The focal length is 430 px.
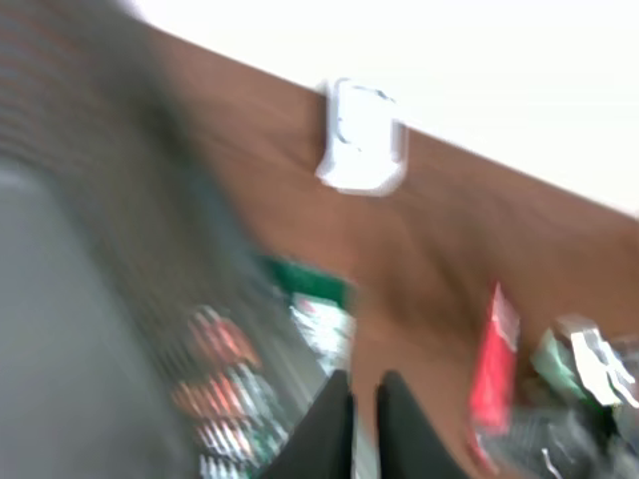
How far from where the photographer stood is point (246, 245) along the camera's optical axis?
51.4 cm

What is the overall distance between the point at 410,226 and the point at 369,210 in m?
0.072

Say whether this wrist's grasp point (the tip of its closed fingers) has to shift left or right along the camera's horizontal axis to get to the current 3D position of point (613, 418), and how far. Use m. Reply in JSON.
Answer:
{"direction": "right", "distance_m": 0.221}

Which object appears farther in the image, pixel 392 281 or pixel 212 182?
pixel 392 281

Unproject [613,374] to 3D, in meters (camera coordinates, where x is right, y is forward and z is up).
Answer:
(0.228, 0.312, -0.105)

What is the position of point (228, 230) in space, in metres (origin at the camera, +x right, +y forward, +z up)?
(-0.103, 0.510, 0.010)

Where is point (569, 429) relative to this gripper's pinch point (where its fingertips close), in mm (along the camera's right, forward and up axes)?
(183, 217, -112)

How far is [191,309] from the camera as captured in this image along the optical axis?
0.465m

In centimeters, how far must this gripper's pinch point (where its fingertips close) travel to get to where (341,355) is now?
43.9

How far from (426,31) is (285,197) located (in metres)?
0.270

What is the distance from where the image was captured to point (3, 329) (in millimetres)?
397

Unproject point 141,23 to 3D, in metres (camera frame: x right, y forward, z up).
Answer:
(-0.214, 0.545, 0.262)

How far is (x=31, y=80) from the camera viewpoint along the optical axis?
0.472 metres

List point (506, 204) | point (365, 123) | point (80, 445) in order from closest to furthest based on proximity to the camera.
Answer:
point (80, 445) < point (365, 123) < point (506, 204)

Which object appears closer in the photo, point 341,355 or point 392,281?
point 341,355

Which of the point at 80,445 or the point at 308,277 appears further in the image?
the point at 308,277

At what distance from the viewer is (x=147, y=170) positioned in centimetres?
49.2

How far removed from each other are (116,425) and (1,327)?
129 millimetres

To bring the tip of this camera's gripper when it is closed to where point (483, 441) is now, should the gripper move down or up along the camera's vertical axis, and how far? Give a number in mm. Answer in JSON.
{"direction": "down", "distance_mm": 129}

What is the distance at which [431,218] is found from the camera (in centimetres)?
65.3

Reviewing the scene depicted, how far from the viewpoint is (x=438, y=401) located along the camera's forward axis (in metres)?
0.558

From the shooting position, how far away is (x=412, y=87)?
61.3 cm

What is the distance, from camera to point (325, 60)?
57.9 centimetres

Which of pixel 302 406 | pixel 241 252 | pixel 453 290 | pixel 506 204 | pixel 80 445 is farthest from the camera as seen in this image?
pixel 506 204

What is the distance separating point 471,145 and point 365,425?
1.613ft

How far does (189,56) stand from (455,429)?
59.1 centimetres

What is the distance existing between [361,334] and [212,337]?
0.182 m
